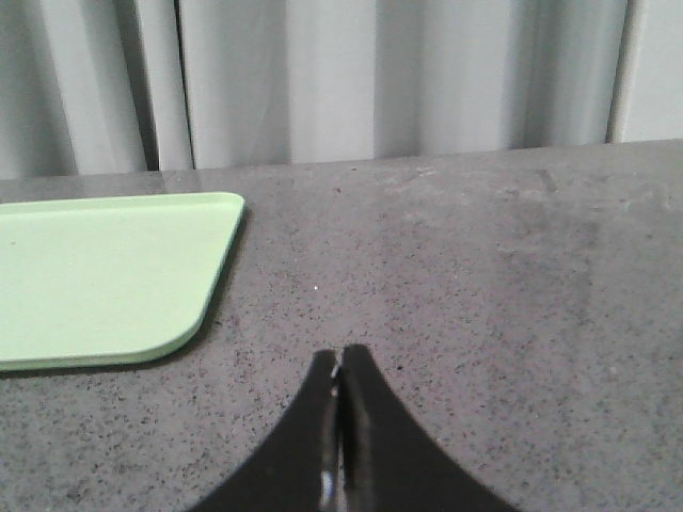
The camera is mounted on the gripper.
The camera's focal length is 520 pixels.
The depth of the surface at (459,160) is 64.7 cm.
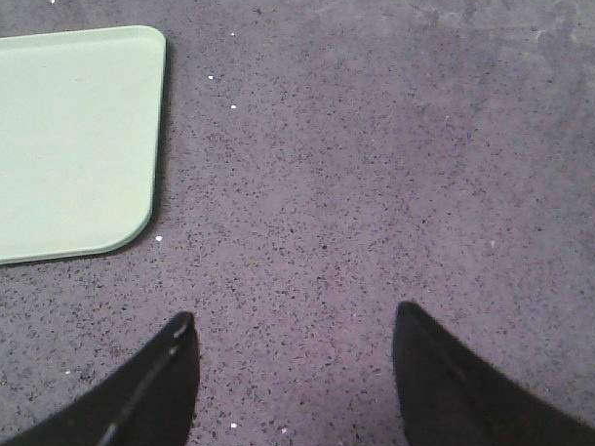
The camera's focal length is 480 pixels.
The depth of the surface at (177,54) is 46.8 cm.
